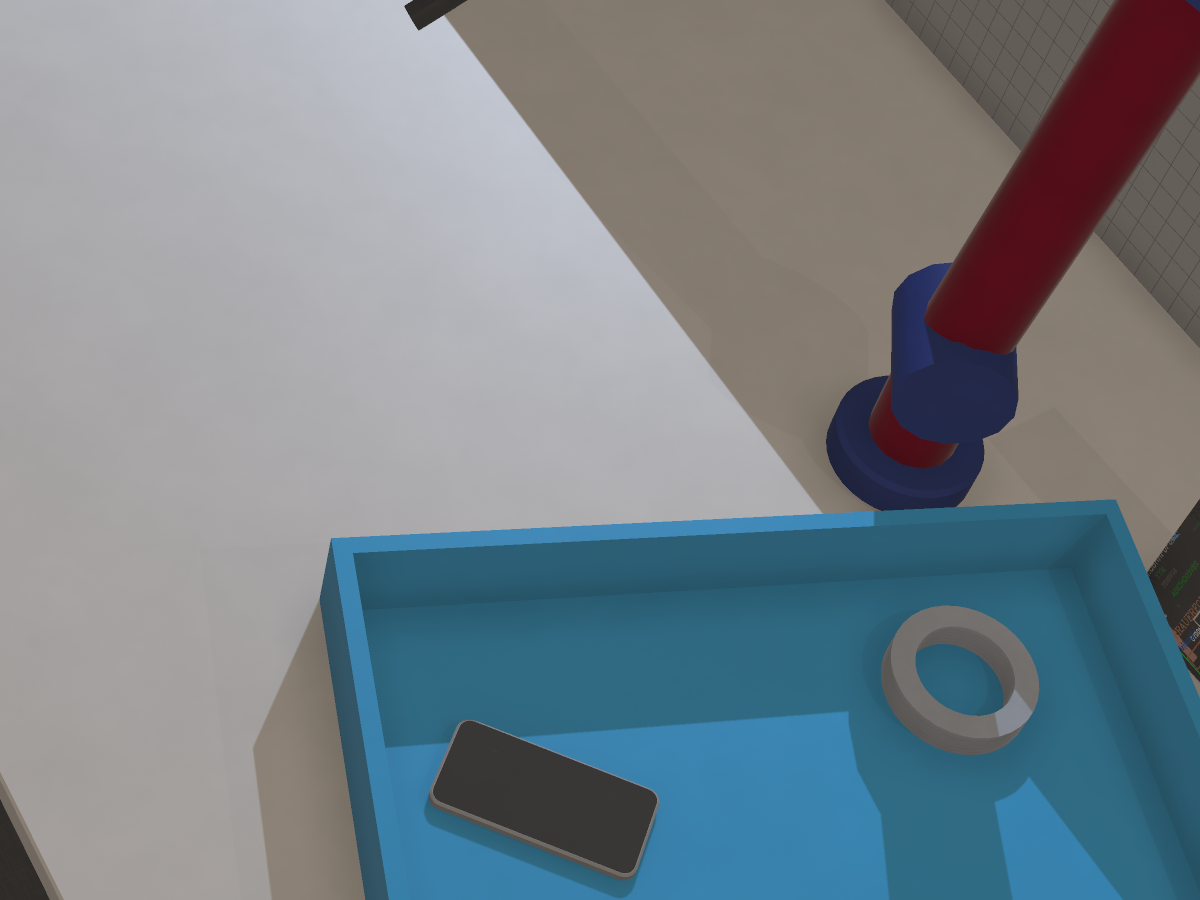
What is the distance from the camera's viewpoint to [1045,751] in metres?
1.551

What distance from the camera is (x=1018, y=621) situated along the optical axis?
5.313 ft

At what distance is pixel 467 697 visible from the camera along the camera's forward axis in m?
1.477

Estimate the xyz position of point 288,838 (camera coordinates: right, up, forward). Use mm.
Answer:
(-203, -253, 1387)

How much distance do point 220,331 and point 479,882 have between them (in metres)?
0.493

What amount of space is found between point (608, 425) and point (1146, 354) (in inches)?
19.64

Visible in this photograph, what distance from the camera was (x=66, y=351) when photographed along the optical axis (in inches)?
62.65

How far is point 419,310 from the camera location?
1689mm

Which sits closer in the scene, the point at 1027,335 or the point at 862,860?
the point at 862,860

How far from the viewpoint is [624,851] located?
1419 mm

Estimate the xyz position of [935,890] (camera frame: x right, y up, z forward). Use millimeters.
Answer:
(230, -302, 1460)

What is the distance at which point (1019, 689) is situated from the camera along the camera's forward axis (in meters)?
1.550

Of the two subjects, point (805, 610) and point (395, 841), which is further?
point (805, 610)

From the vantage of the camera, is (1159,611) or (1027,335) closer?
(1159,611)

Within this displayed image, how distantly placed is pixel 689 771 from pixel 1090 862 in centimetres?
29.2

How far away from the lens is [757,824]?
1463mm

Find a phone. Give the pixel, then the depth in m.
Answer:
[545,799], 1.431 m

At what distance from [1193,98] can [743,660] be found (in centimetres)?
63.0
